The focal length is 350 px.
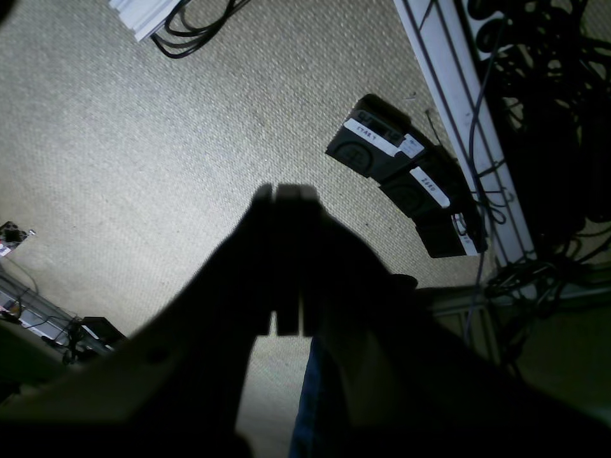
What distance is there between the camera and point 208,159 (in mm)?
712

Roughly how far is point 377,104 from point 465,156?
0.154 metres

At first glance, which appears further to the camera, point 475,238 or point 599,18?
point 475,238

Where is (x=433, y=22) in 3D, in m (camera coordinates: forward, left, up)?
(0.409, -0.149, 0.241)

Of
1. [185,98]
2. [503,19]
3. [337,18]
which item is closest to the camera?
[503,19]

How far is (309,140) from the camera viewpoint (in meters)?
0.638

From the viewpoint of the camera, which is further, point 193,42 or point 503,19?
point 193,42

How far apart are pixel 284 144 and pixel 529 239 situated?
17.60 inches

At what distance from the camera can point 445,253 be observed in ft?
2.250

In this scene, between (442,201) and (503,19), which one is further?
(442,201)

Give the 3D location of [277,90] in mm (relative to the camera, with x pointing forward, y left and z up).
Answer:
(589, 48, 234)

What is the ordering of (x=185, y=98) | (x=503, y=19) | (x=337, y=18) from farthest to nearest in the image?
1. (x=185, y=98)
2. (x=337, y=18)
3. (x=503, y=19)

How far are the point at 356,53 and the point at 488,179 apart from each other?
0.273 metres

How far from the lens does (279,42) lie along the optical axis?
536 mm

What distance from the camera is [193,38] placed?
56.2 cm

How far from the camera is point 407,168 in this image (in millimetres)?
588

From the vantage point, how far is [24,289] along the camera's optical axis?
1.201 m

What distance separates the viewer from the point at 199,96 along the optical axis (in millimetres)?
625

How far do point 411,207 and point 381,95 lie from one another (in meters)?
0.204

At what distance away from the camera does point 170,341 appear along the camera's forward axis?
6.0cm

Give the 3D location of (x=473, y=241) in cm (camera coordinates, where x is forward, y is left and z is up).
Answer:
(65.0, -30.9, -2.3)

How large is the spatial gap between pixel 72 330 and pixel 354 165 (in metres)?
1.263

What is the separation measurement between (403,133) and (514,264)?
1.015ft
